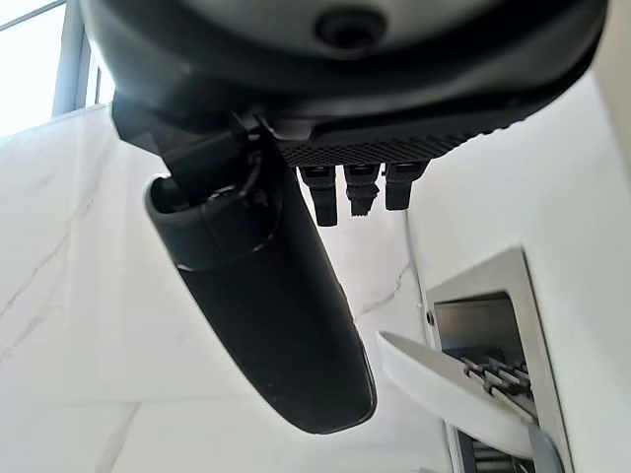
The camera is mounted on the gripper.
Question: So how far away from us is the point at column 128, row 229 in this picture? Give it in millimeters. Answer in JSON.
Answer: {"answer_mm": 768}

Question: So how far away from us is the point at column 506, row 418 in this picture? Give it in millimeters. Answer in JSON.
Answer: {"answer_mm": 183}

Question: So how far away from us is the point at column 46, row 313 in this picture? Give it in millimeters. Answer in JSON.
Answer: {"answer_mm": 770}

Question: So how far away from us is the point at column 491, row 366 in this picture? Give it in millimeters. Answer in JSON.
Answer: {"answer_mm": 232}

